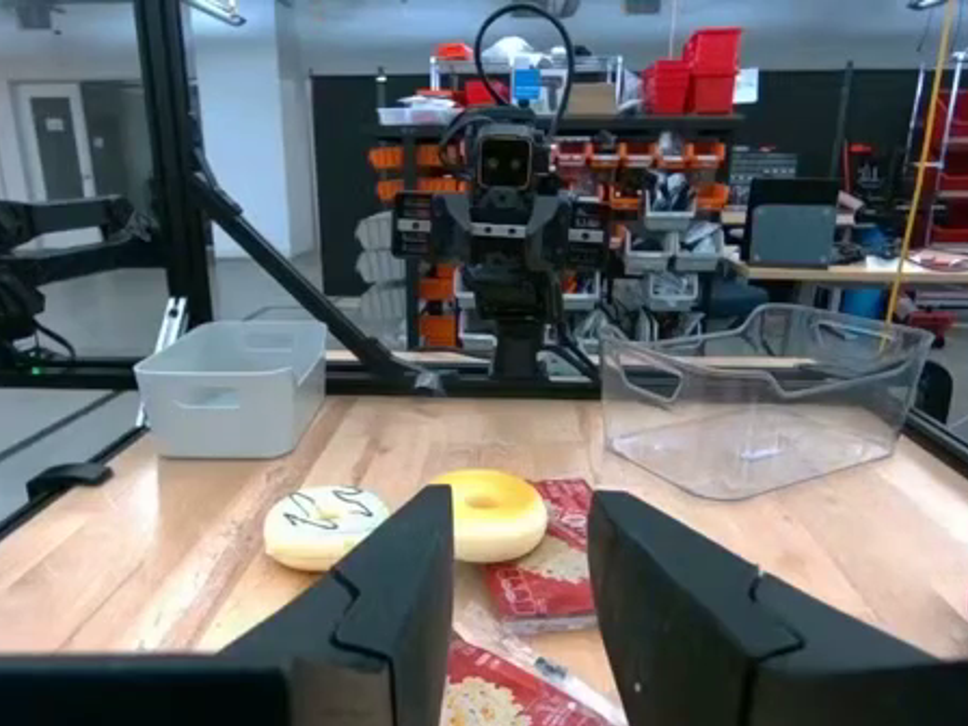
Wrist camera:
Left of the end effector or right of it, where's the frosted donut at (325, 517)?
Left
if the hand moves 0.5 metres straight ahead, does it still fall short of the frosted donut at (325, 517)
No
